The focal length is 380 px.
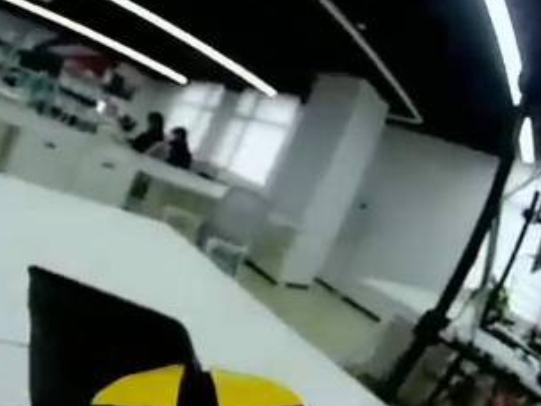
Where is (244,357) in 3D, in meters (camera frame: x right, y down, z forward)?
(-0.030, 0.213, 0.496)

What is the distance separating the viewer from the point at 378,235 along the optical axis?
4.845 m

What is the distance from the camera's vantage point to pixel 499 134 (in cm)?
425.6

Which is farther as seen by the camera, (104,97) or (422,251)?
(104,97)

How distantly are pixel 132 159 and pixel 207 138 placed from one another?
367.1 centimetres

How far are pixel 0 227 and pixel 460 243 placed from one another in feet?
15.412

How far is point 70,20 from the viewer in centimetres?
496.8

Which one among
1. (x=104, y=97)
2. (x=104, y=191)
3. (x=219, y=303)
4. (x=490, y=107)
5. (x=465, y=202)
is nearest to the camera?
(x=219, y=303)

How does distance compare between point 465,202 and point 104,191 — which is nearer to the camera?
point 104,191

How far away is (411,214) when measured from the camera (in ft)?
15.392

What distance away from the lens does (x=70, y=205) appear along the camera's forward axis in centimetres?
76.8

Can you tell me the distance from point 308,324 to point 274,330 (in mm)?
2827

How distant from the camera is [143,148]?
3.824 meters

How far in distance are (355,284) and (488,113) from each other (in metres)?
2.751

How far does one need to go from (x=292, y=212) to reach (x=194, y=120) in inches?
98.39

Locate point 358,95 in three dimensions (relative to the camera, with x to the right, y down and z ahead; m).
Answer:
(1.105, -1.287, 4.398)

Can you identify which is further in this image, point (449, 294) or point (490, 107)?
point (490, 107)

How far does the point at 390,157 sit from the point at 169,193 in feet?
10.297

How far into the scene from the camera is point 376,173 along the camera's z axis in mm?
5140

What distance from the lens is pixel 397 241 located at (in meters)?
4.685

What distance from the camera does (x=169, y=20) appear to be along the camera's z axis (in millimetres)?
4585

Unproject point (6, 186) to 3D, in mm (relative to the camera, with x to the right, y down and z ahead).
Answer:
(-551, -38, 655)

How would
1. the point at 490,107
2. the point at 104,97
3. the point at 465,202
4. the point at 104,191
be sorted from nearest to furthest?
the point at 104,191 < the point at 490,107 < the point at 465,202 < the point at 104,97
